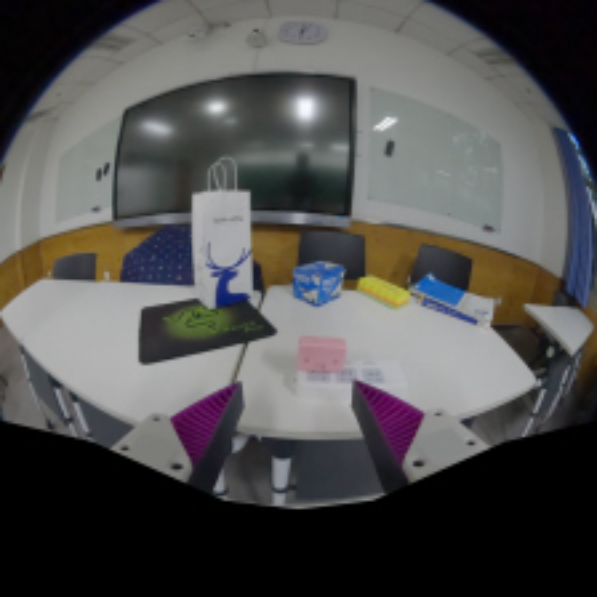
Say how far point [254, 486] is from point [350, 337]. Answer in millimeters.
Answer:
829 millimeters
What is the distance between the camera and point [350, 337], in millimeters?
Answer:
490 millimeters
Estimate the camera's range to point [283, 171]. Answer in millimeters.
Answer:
1334 millimeters
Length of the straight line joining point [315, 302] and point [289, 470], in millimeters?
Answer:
460 millimeters
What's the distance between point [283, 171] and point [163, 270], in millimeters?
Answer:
936 millimeters
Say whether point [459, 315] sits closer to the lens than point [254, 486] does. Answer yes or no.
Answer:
yes
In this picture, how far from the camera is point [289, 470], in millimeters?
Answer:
482 millimeters
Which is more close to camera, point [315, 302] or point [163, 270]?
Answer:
point [315, 302]
